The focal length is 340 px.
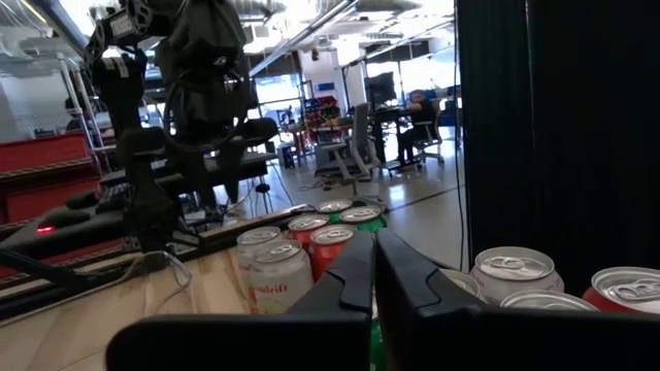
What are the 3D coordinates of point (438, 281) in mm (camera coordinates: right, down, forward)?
(22, 20, 70)

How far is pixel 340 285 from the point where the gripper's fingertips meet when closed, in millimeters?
42

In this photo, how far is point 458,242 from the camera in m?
2.369

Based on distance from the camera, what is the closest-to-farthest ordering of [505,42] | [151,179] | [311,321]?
[311,321] → [151,179] → [505,42]

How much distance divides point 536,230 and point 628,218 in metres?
0.335

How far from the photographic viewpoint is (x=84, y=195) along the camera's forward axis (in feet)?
3.994

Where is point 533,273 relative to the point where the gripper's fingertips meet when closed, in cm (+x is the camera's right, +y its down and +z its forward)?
(13.4, 4.4, 12.9)

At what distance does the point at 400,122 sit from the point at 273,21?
7.385 ft

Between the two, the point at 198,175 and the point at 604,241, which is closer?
the point at 198,175

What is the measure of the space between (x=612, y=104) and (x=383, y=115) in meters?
3.501

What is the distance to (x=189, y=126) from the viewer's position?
38.4cm

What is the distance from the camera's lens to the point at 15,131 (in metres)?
3.291

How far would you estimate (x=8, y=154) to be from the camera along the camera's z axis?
69.48 inches

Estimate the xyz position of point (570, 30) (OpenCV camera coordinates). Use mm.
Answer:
(700, -457, 974)

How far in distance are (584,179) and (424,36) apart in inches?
171.53

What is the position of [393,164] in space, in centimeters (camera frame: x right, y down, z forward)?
(82.4, -29.3, 452.7)

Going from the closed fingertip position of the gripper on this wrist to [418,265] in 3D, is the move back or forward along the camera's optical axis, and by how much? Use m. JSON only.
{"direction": "back", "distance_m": 0.031}

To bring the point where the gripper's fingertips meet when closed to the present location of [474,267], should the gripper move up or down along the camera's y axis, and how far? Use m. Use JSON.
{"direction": "down", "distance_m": 0.046}

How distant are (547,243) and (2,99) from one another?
455.9cm

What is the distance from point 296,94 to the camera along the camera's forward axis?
16.268 ft

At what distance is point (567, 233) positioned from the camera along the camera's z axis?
1.193 m

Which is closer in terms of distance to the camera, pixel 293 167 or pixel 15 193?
pixel 15 193

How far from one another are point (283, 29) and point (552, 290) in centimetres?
506.7

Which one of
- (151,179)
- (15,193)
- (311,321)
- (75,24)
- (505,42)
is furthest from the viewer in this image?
(75,24)

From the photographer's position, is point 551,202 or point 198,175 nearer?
point 198,175

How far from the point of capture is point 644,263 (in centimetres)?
103.6

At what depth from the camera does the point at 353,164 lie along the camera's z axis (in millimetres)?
3808
